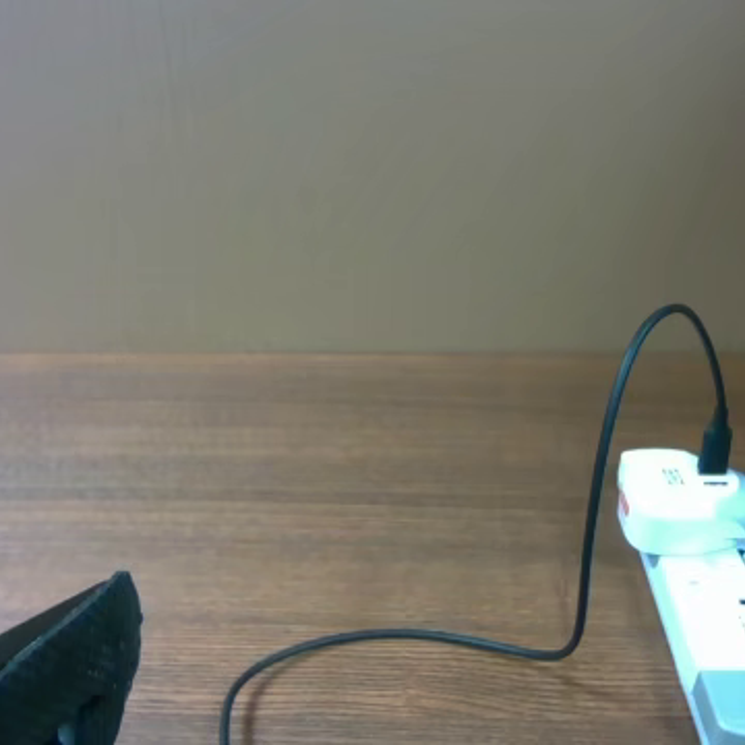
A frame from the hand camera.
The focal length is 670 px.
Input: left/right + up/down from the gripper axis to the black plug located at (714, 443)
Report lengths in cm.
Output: The gripper should go 13.0 centimeters right and 11.0 centimeters down.
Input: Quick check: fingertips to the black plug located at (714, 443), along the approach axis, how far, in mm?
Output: I'd say 235 millimeters.
